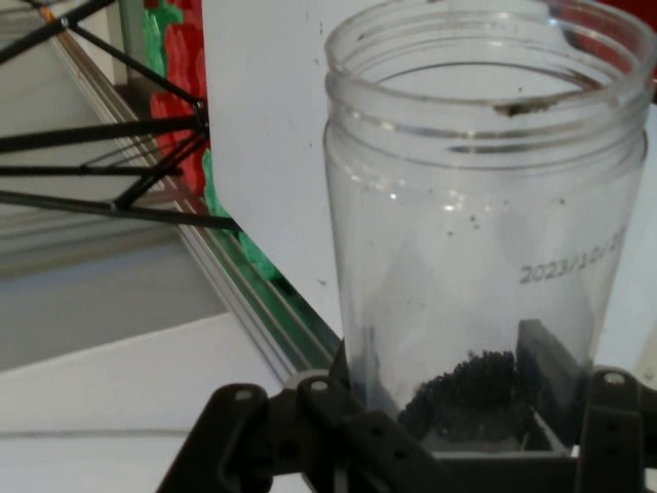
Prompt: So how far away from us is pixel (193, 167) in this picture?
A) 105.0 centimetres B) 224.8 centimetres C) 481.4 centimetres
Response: A

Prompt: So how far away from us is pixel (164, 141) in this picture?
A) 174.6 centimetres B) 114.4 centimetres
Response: B

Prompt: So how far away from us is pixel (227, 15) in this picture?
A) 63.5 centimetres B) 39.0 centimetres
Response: A

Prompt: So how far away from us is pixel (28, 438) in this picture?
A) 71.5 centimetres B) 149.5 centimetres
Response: A

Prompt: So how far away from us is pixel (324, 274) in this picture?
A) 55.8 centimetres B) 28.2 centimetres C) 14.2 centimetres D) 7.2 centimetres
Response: A

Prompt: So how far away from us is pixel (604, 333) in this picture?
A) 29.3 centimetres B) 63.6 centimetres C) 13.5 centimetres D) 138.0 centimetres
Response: A

